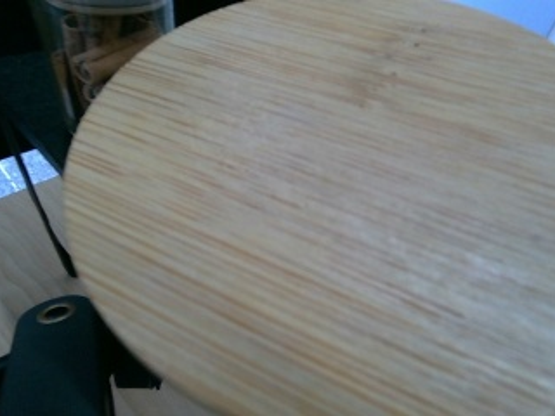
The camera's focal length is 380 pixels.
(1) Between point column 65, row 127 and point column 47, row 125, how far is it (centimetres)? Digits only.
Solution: 1.0
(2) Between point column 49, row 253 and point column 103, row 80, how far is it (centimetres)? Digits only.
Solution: 27.3
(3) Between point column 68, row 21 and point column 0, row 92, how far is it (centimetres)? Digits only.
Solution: 9.5
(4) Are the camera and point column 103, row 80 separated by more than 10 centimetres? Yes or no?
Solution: yes
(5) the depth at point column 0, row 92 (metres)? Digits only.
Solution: 0.234
